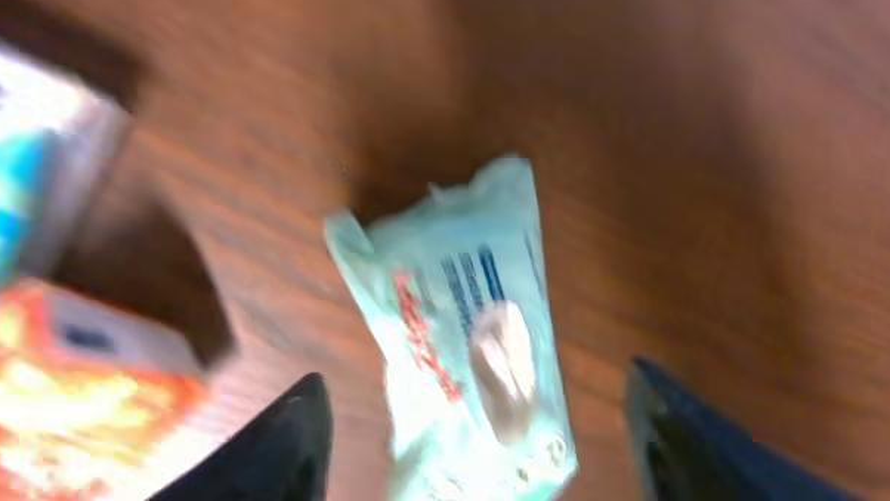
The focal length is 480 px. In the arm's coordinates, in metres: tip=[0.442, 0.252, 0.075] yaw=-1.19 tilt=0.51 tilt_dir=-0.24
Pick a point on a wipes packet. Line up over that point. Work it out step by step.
Wipes packet: at (466, 340)
Going straight down, the gripper lands at: (406, 338)
Error right in the image ≈ 0.018 m
Error up in the image ≈ 0.000 m
Image right, in the arm's axes = (cos(yaw), sin(yaw)) = (cos(-1.19), sin(-1.19)) = (0.372, -0.928)
Image up, in the arm's axes = (-sin(yaw), cos(yaw)) = (0.928, 0.372)
Move = error right × image right + error up × image up = 0.018 × (0.372, -0.928) + 0.000 × (0.928, 0.372) = (0.007, -0.017) m
New position = tip + move = (0.442, 0.252) + (0.007, -0.017) = (0.449, 0.235) m
Distance to move = √(0.007² + (-0.017)²) = 0.018 m
Already lined up (within 0.02 m)? 0.018 < 0.02, so yes
